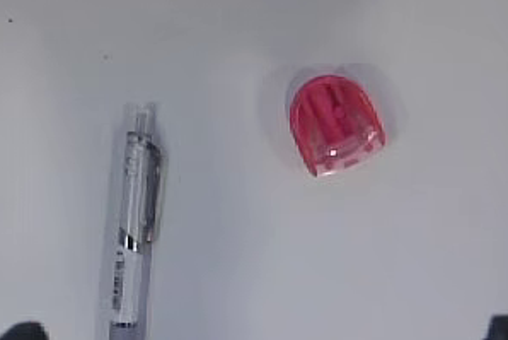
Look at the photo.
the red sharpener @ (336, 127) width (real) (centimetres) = 3.6
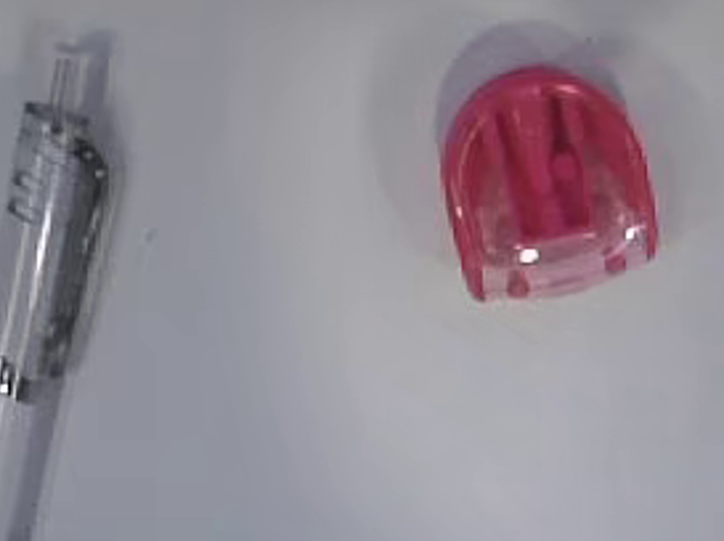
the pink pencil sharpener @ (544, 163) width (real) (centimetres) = 3.5
